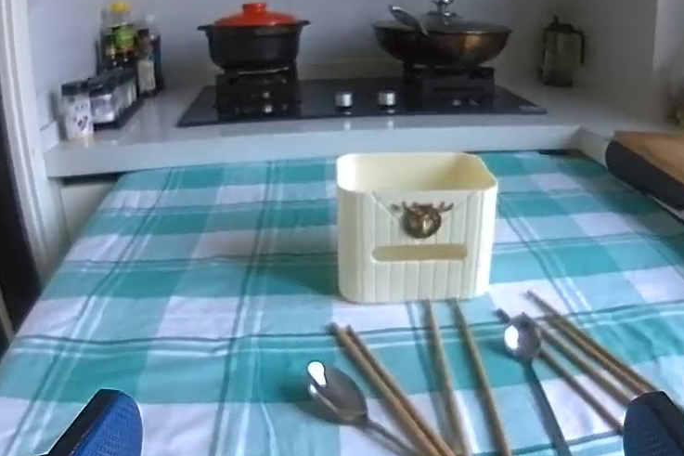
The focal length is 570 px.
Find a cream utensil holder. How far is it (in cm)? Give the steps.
Position in the image: (413, 214)
Edges: (338, 228), (493, 226)
Span in the image = √((493 − 338)² + (228 − 226)²) = 155 px
True span ≈ 15.6 cm
Distance from the camera = focal length × true span ÷ span in the image = 570 × 15.6 ÷ 155 = 57.4 cm
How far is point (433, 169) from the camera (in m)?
0.666
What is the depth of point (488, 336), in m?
0.544
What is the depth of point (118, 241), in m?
0.727
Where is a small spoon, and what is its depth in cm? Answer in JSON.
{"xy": [336, 395], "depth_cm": 44.4}
